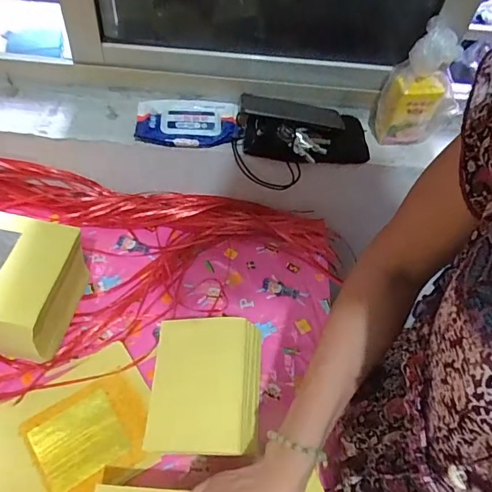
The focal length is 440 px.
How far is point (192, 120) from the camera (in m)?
0.718
